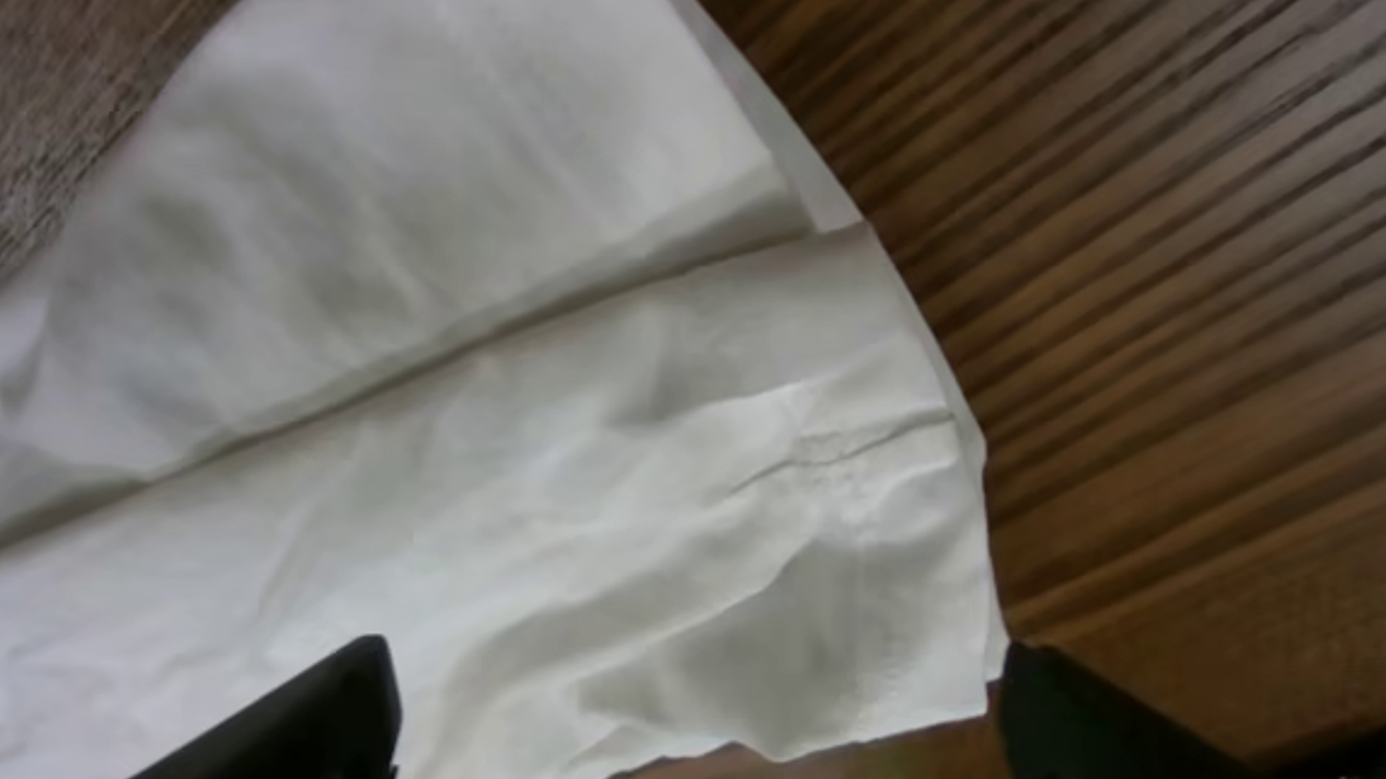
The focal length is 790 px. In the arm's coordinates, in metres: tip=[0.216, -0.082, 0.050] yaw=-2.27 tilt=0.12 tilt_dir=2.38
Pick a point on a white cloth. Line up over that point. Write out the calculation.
White cloth: pixel (639, 516)
Going straight down, the gripper lands at: (719, 441)
Gap right in the picture ≈ -0.015 m
Gap up in the picture ≈ -0.019 m
Picture right, in the arm's axes = (cos(yaw), sin(yaw)) = (cos(-2.27), sin(-2.27)) = (-0.644, -0.765)
Picture up, in the arm's axes = (-sin(yaw), cos(yaw)) = (0.765, -0.644)
Move = gap right × picture right + gap up × picture up = -0.015 × (-0.644, -0.765) + (-0.019) × (0.765, -0.644) = (-0.005, 0.024) m
Target = tip + move = (0.216, -0.082) + (-0.005, 0.024) = (0.211, -0.058) m
Length of the move = √((-0.005)² + 0.024²) = 0.025 m
Lined up before moving (within 0.02 m)? 0.025 ≥ 0.02, so no
